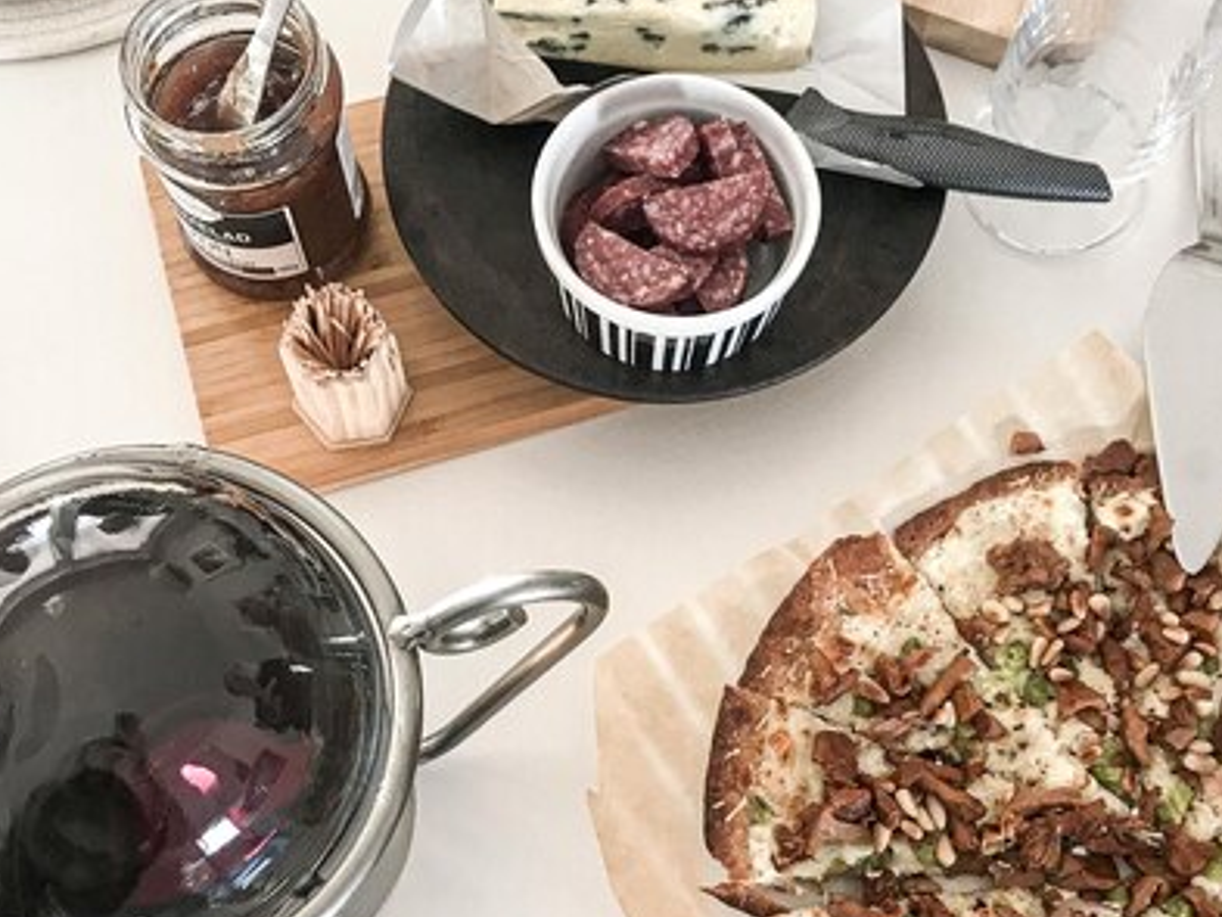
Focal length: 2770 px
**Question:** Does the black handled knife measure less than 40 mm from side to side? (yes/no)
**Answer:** Yes

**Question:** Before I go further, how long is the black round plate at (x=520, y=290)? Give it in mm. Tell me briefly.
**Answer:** 168 mm or so.

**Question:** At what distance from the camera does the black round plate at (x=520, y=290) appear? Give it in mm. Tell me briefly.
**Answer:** Depth: 901 mm.

